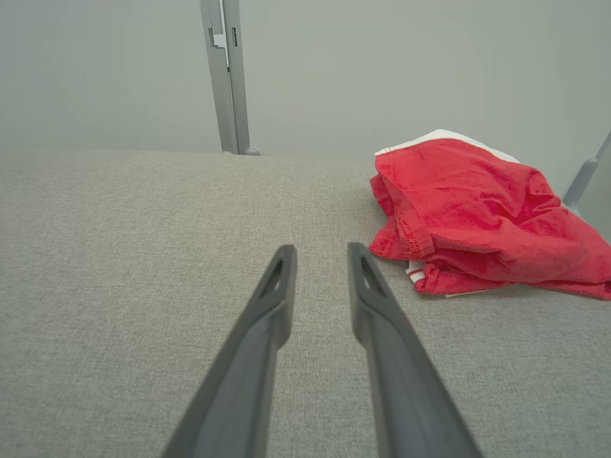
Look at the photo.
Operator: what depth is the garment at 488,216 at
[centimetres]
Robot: 24.3cm
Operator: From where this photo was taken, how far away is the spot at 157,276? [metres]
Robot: 0.244m
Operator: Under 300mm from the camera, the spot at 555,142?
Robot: no
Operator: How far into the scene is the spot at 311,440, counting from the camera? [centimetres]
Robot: 16.7cm
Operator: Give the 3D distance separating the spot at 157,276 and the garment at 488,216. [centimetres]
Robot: 26.2cm
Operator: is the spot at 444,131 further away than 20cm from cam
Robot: yes
